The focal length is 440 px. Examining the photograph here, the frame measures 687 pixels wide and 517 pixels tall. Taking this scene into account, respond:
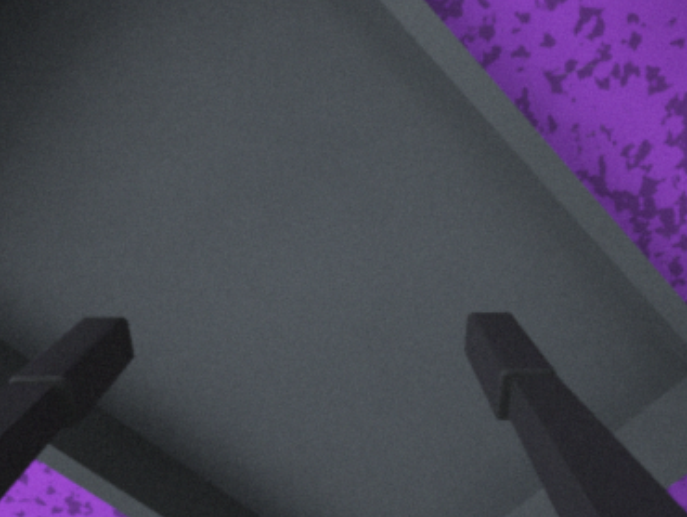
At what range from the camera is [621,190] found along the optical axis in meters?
0.146

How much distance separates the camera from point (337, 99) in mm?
133

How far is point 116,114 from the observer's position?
0.134 m

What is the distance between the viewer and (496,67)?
0.133 metres

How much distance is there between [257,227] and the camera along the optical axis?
0.146 m

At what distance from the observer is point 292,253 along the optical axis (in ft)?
0.488

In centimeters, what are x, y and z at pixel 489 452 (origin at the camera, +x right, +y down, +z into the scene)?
(5.8, 7.7, 17.6)

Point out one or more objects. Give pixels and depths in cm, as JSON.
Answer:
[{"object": "tray", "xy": [259, 237], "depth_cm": 14.7}]

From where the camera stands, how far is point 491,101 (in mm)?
112

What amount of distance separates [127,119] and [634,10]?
158mm

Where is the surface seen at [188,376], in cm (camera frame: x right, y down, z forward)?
(-5.6, 4.3, 16.3)

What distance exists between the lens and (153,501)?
0.156 meters

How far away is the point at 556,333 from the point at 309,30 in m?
0.133
